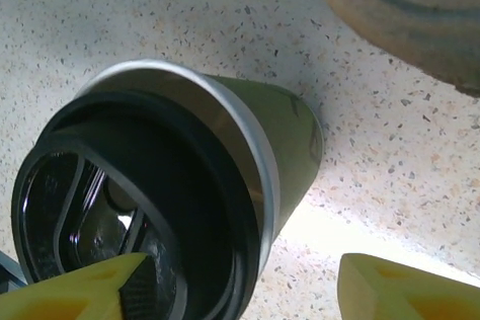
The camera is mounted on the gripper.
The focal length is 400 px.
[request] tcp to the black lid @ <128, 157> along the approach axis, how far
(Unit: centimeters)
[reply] 2cm from the fingertips.
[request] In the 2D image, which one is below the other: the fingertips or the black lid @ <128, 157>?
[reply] In the 2D image, the fingertips are below the black lid @ <128, 157>.
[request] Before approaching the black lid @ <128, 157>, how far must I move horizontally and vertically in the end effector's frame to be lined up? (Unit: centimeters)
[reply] Move the gripper 3cm left and 2cm up.
